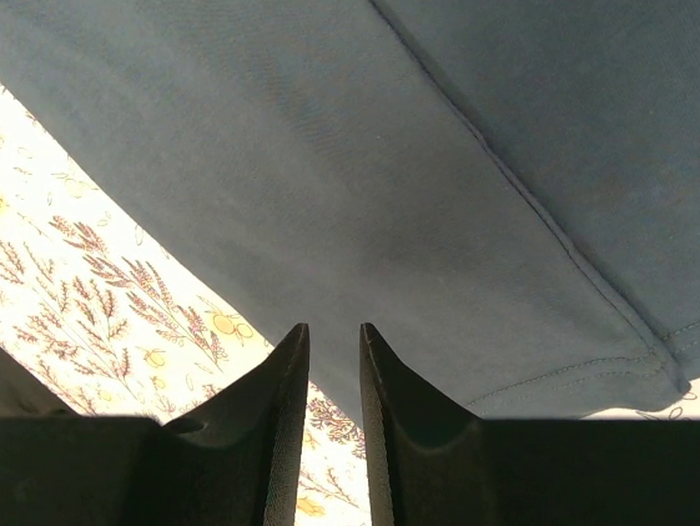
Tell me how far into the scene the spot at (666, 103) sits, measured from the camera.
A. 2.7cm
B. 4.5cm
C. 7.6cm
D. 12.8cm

D

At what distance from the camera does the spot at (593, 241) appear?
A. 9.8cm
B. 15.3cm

B

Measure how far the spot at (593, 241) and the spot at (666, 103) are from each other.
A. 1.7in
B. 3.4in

A

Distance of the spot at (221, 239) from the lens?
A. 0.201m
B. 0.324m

A

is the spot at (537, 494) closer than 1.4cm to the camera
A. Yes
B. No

B

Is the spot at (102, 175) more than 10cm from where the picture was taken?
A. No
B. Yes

B

